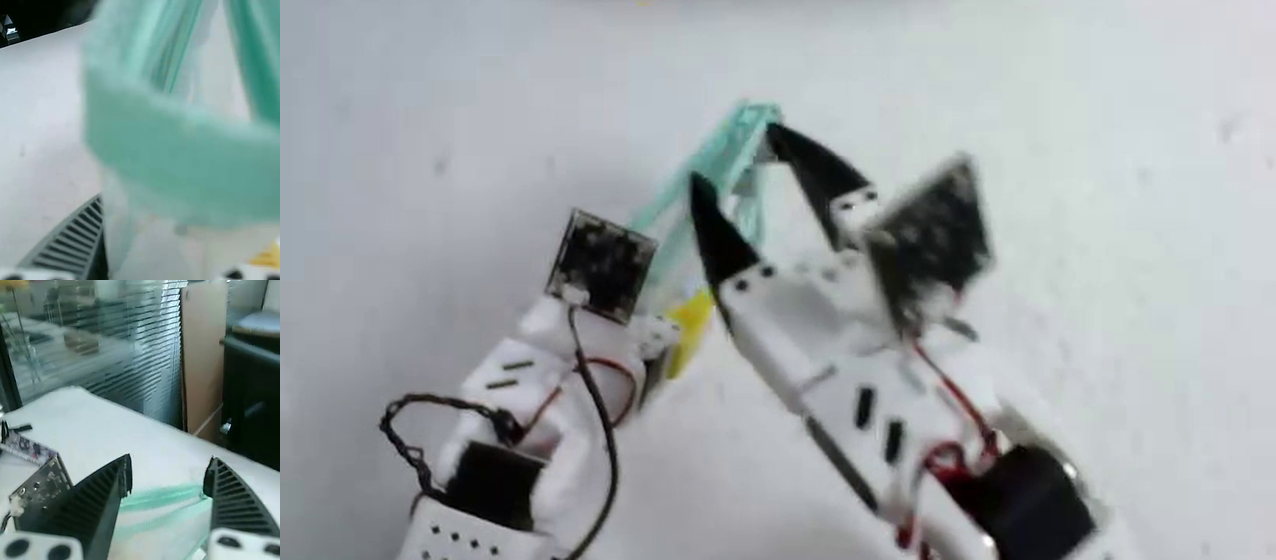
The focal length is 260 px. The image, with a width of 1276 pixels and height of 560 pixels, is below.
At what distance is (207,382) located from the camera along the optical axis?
1.258 meters

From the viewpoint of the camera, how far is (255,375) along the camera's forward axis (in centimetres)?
52.9

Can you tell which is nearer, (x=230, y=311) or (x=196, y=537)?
(x=196, y=537)

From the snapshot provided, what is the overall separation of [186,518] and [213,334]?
0.993m

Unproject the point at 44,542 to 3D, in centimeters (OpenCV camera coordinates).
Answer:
(-2.7, 3.5, 7.7)

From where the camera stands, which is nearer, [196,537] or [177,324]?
[196,537]

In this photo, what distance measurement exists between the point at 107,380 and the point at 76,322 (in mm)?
230

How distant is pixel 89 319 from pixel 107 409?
0.309 meters

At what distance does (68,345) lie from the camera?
0.794m

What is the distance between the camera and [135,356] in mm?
1017

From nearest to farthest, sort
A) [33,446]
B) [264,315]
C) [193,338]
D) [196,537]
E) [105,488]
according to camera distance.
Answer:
[105,488] → [196,537] → [33,446] → [193,338] → [264,315]

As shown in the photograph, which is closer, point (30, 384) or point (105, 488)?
point (105, 488)

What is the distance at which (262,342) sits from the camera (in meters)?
1.284

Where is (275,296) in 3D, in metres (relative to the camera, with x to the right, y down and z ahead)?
(0.819, -0.752, 1.577)

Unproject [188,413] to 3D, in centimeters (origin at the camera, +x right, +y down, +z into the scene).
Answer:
(21.8, -2.8, 118.5)

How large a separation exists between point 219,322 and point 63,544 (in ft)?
4.231

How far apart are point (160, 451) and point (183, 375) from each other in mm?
622

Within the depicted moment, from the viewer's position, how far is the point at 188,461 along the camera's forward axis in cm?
52.0

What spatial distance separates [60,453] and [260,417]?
456 mm

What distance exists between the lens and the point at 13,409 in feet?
2.343

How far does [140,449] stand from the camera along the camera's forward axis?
21.96 inches

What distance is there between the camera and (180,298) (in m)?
0.973

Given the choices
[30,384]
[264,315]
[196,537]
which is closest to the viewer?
[196,537]
